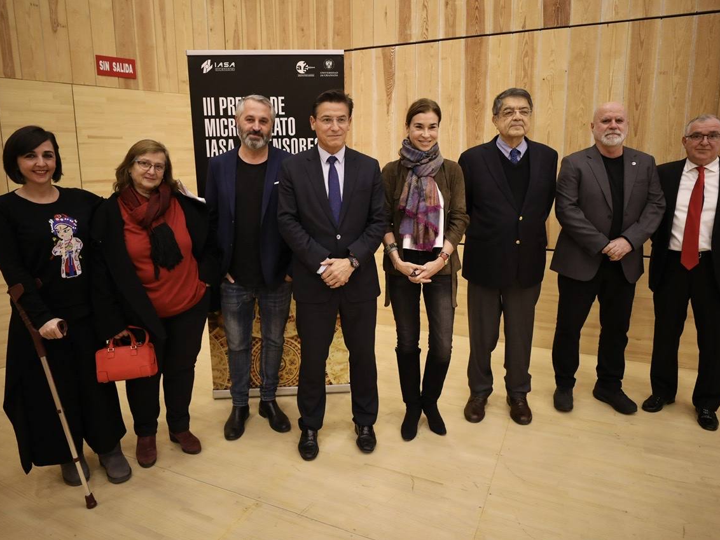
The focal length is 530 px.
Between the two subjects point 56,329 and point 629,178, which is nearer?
point 56,329

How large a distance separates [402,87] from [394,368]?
8.08 ft

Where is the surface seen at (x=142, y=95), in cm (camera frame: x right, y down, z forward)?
(-193, -154, 474)

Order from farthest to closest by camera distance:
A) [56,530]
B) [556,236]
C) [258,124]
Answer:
1. [556,236]
2. [258,124]
3. [56,530]

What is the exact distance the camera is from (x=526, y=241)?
113 inches

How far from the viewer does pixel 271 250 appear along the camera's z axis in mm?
2851

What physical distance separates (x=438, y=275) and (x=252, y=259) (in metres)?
1.00

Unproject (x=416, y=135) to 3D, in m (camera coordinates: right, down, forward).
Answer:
(0.28, -0.68, 2.67)

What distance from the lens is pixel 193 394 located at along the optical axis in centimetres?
366

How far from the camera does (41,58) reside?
411cm

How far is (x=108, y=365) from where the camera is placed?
2.39 m

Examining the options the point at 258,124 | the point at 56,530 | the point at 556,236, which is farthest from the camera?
the point at 556,236

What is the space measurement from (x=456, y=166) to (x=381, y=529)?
1767 mm

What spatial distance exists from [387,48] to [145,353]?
346 cm

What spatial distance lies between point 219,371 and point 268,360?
1.76ft

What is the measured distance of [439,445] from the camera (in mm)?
2900

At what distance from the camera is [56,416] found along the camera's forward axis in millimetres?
2475

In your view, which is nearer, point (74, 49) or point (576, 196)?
point (576, 196)

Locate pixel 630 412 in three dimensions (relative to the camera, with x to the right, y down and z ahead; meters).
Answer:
(1.65, 0.87, 3.22)

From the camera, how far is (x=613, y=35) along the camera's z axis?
3.84m

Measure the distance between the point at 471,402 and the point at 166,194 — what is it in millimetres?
2089

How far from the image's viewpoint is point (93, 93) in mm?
4432

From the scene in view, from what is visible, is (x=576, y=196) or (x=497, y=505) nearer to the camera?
(x=497, y=505)
